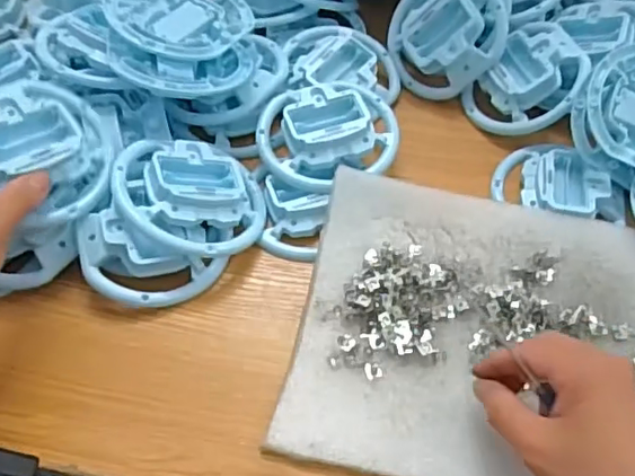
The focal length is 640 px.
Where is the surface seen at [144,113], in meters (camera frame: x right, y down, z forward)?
(-0.126, -0.092, 0.493)

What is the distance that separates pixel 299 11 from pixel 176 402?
0.35 m

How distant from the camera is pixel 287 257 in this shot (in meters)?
0.45

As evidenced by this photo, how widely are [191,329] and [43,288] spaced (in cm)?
10.6

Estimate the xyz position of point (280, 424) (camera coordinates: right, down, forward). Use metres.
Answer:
(-0.021, 0.108, 0.372)

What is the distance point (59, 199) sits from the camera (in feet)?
1.42

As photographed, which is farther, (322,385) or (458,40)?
(458,40)

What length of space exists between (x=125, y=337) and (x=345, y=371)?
0.14m

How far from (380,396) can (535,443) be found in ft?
0.34

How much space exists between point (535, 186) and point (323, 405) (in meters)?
0.23

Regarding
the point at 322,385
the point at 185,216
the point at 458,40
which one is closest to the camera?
the point at 322,385

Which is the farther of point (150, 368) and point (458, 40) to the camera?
point (458, 40)

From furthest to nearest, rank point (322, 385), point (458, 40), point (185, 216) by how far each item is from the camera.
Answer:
point (458, 40) > point (185, 216) > point (322, 385)

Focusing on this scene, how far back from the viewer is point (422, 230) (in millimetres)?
453

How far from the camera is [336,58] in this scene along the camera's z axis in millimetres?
527

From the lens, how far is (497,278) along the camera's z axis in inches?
16.66

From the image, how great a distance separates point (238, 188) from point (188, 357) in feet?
0.39

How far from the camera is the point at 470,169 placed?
51.3 cm

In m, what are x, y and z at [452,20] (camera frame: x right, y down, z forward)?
(0.109, -0.173, 0.510)

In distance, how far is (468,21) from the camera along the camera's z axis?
1.638 feet

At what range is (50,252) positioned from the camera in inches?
16.97

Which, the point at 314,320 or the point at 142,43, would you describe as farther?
the point at 142,43

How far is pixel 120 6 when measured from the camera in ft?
1.58
